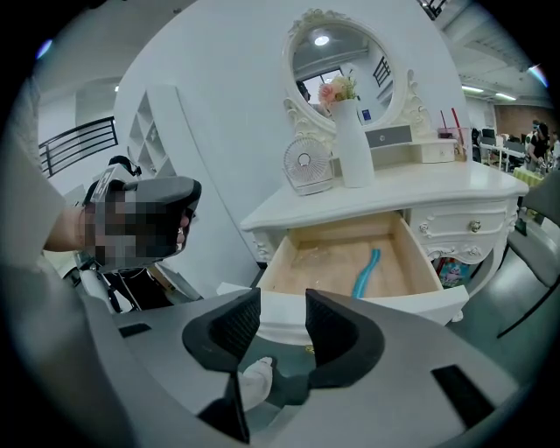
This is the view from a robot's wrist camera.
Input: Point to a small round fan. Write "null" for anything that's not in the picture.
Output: (308, 163)
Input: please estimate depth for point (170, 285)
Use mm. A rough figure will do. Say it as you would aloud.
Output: one thousand three hundred sixty-eight millimetres
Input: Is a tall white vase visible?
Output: yes
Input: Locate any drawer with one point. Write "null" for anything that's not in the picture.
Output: (315, 267)
